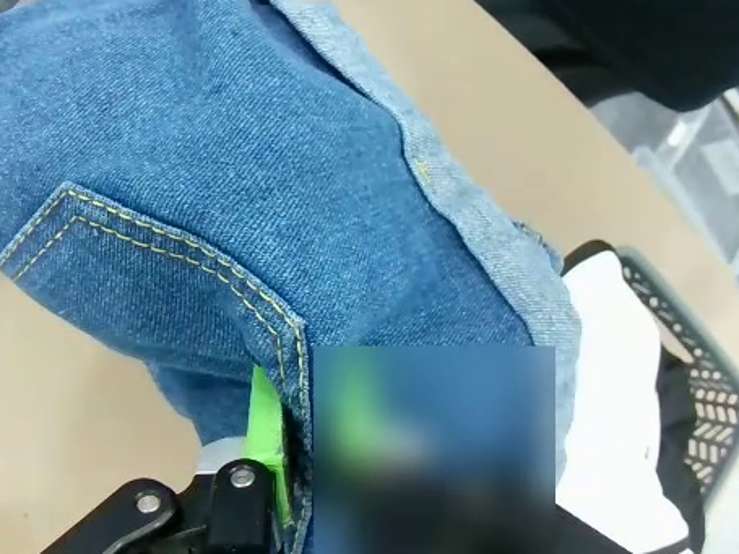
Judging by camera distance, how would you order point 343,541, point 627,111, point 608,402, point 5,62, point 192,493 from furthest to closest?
1. point 627,111
2. point 608,402
3. point 5,62
4. point 192,493
5. point 343,541

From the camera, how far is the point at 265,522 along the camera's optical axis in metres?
0.093

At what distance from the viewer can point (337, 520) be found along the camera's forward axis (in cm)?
8.3

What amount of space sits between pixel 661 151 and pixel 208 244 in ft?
5.698

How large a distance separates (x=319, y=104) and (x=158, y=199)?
43mm

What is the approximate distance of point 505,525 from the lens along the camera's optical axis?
82 mm

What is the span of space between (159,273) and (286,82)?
0.176ft

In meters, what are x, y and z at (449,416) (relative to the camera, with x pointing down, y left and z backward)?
(0.021, -0.012, -0.088)

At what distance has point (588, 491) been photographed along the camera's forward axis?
0.293 meters

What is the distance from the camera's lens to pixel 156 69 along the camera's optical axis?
0.134 meters

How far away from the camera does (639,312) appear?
1.100 feet

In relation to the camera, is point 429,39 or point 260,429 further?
point 429,39

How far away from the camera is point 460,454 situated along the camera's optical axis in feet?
0.282

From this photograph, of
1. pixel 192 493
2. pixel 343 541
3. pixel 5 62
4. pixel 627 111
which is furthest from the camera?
pixel 627 111

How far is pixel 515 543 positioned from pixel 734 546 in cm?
179.0

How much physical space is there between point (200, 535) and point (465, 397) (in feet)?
0.175

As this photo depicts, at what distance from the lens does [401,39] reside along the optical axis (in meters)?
0.445

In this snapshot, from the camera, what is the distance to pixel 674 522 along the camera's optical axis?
0.304m

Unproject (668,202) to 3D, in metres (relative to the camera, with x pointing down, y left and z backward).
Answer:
(-0.070, -0.294, -0.527)

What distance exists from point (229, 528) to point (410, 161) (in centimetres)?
9.4

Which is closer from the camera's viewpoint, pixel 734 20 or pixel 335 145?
pixel 335 145

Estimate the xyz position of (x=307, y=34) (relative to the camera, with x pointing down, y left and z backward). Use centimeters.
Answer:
(-6.4, 1.6, -14.7)

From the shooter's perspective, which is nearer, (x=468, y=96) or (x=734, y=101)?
(x=468, y=96)
